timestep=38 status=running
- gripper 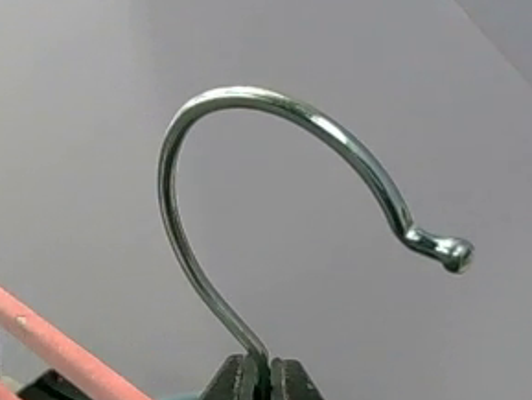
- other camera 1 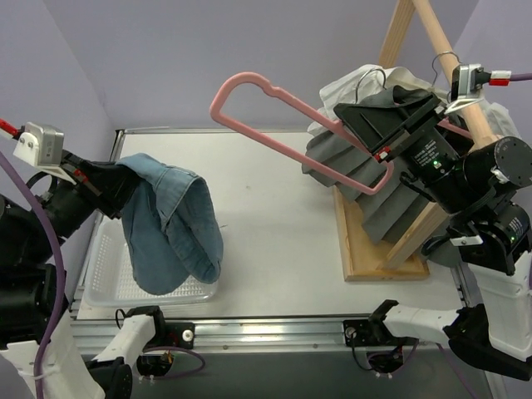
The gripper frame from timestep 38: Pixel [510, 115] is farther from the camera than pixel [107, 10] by 0.173 m.
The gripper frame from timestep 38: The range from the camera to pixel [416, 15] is 0.943 m.
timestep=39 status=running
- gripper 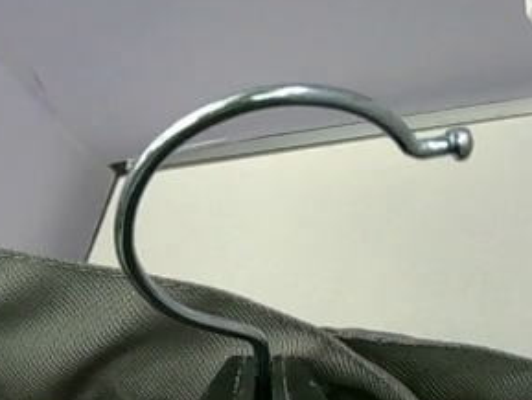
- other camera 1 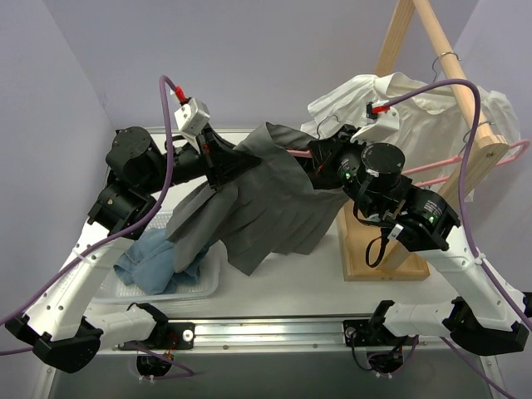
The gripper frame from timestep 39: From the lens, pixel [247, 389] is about 0.119 m away.
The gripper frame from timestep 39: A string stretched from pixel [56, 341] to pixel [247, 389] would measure 0.050 m.
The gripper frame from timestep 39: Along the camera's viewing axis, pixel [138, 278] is 0.143 m out.
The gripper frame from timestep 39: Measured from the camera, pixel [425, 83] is 0.798 m away.
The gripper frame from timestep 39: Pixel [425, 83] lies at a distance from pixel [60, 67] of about 0.446 m.
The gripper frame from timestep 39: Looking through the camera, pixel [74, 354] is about 0.148 m away.
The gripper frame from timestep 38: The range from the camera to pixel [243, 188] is 0.850 m.
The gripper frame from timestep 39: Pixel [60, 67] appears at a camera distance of 0.916 m.
